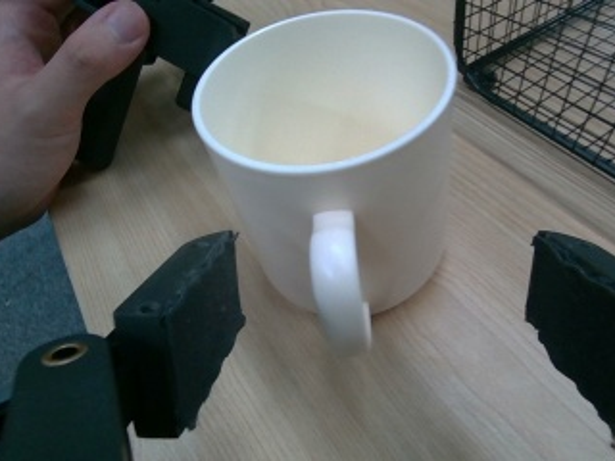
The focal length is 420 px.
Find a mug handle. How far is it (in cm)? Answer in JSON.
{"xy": [343, 304], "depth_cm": 10.0}
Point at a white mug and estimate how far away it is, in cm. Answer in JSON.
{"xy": [323, 102], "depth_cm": 17.2}
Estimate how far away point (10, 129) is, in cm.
18.9
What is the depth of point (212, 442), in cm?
15.4
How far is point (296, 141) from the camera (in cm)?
17.7
